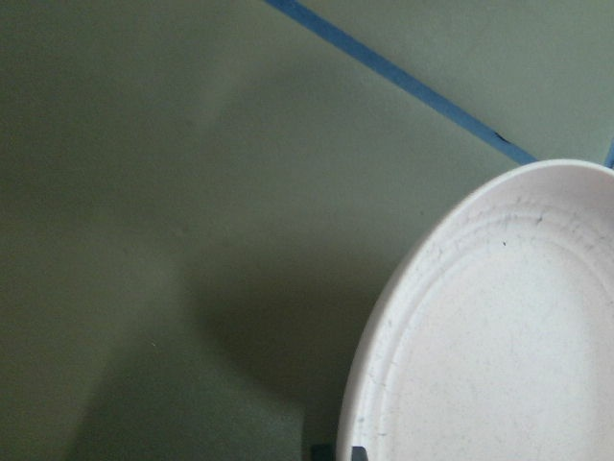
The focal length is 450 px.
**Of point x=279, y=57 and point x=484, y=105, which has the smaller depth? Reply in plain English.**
Point x=279, y=57 is nearer the lens.

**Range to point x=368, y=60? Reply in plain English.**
The depth is 25.6 cm.

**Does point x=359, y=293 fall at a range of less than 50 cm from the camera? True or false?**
true

